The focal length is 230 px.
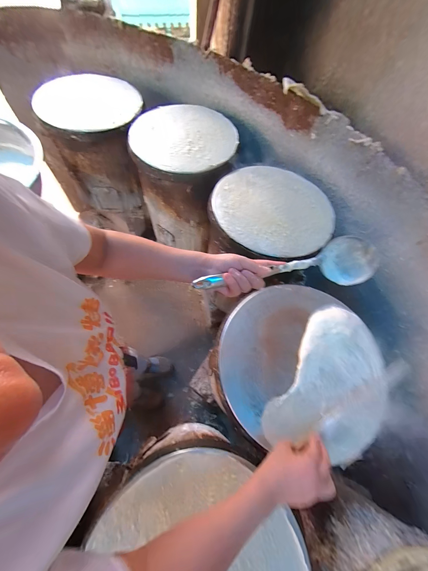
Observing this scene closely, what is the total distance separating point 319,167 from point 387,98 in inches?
12.60

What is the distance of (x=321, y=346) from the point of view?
0.510m

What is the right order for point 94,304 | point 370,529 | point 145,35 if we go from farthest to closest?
1. point 145,35
2. point 370,529
3. point 94,304

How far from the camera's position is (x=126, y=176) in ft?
3.393

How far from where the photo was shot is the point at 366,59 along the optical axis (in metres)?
0.843

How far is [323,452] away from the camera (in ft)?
1.259

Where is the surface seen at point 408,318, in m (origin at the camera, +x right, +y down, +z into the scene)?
(0.612, 0.103, 0.712)

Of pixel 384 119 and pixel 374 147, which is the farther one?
pixel 384 119

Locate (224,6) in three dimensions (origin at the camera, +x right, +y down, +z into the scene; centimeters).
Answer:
(4.1, -112.0, 90.7)

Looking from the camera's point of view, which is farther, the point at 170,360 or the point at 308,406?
the point at 170,360

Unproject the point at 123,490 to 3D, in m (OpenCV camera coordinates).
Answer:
(-0.156, 0.355, 0.392)

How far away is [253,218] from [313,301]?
28.5 centimetres

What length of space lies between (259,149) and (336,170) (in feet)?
1.179

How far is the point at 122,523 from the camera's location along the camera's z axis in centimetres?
37.5

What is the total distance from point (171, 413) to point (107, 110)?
5.081ft

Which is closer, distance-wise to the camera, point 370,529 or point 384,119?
point 370,529

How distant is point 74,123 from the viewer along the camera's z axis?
121.7 cm

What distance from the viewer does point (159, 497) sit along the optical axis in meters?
0.389

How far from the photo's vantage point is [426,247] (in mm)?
627

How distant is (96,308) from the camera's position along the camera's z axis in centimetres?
32.5

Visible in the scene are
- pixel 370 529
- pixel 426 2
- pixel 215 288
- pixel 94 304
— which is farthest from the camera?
pixel 426 2

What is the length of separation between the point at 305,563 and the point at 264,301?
47.1cm

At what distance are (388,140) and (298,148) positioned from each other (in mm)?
301
